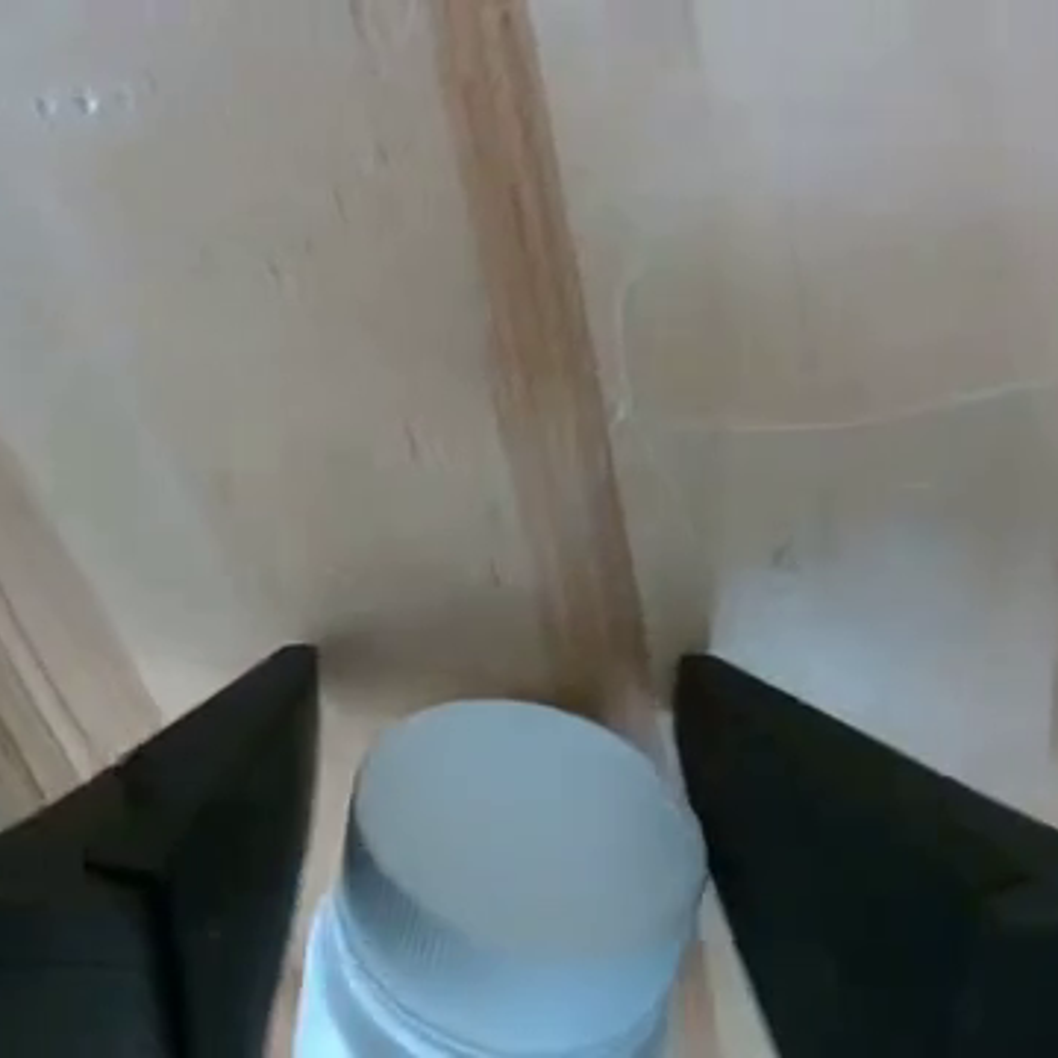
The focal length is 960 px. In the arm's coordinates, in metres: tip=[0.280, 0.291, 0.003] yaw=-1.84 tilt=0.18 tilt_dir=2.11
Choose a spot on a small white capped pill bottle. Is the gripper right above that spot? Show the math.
Small white capped pill bottle: pixel (527, 880)
Where the gripper would land: (515, 702)
Error right in the picture ≈ 0.002 m
Error up in the picture ≈ 0.000 m
Picture right, in the arm's axes = (cos(yaw), sin(yaw)) = (cos(-1.84), sin(-1.84)) = (-0.266, -0.964)
Picture up, in the arm's axes = (-sin(yaw), cos(yaw)) = (0.964, -0.266)
Move = error right · picture right + error up · picture up = 0.002 · (-0.266, -0.964) + 0.000 · (0.964, -0.266) = (-0.001, -0.002) m
Target = tip + move = (0.280, 0.291) + (-0.001, -0.002) = (0.279, 0.289) m
Length of the move = √((-0.001)² + (-0.002)²) = 0.002 m
Lined up (within 0.02 m)? 0.002 < 0.02, so yes
